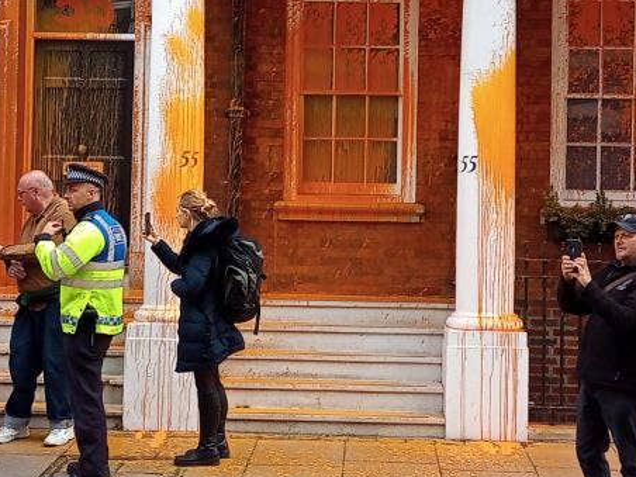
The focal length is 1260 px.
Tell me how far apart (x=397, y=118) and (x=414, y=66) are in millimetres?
503

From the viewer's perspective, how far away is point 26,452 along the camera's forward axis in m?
8.93

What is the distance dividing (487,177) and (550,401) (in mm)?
2539

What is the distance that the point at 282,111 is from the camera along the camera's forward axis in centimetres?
1156

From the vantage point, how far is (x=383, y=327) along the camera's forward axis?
35.6 ft

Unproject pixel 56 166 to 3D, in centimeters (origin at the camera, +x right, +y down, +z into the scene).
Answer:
(-245, -67, 1172)

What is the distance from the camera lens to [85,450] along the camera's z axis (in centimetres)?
785

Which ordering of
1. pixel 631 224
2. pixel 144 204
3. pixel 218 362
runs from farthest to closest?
1. pixel 144 204
2. pixel 218 362
3. pixel 631 224

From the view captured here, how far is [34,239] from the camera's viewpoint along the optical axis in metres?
8.69

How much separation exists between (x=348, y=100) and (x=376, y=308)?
201 centimetres

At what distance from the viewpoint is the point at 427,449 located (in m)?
9.20

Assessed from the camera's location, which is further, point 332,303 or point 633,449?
point 332,303

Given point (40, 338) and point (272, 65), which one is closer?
point (40, 338)

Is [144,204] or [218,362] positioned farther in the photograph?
[144,204]

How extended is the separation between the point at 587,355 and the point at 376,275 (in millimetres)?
4896

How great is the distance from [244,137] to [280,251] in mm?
1104

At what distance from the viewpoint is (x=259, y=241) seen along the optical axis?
11601 millimetres

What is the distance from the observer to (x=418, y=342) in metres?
10.6

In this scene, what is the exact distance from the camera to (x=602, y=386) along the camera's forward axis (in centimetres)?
667

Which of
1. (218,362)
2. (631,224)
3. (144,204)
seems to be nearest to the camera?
(631,224)

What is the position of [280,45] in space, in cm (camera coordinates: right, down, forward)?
(-35, -179, 1159)

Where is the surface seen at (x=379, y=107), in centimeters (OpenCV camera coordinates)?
(57, -122, 1166)

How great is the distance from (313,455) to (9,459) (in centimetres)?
212
